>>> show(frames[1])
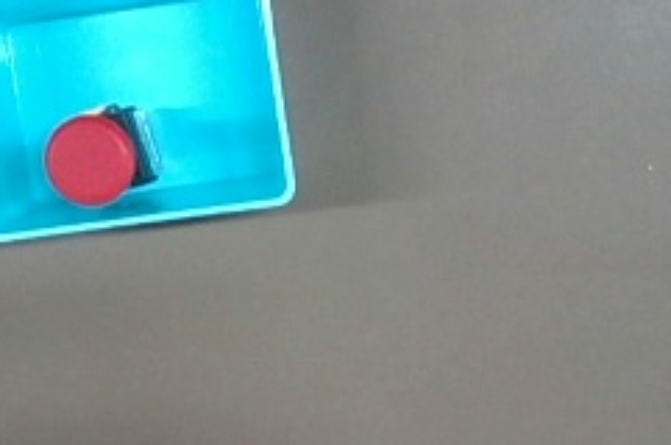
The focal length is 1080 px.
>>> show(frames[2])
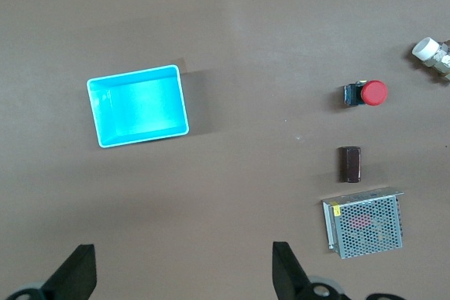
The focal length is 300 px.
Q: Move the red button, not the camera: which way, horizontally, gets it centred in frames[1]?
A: right
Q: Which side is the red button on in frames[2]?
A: right
